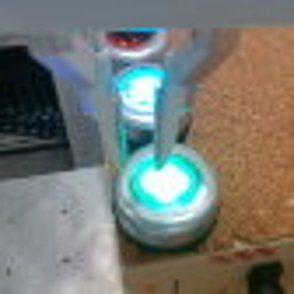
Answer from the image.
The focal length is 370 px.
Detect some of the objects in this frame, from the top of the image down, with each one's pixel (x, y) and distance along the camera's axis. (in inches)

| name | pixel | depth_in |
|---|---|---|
| round silver button light | [152, 47] | 12.3 |
| round silver button light | [138, 85] | 10.8 |
| black keyboard | [29, 106] | 69.4 |
| round silver button light | [173, 204] | 8.6 |
| black plastic part | [267, 278] | 11.4 |

